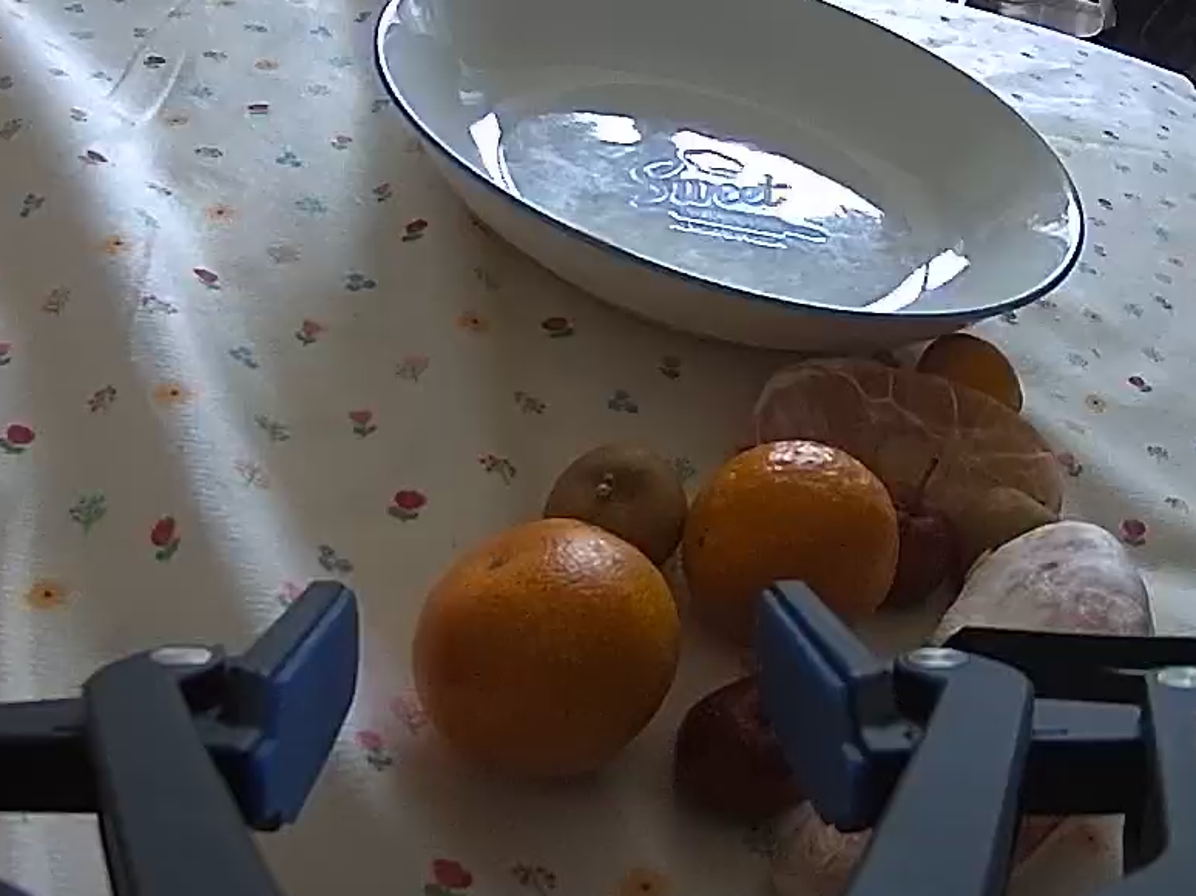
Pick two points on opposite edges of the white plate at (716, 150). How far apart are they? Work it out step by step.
True span ~ 19.4 cm
Opposite edges: (377, 31), (1064, 276)
Span in pixels = sqrt((1064 - 377)**2 + (276 - 31)**2) = 729 px
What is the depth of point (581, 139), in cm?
34.0
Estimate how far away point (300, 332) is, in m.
0.258
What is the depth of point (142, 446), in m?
0.206
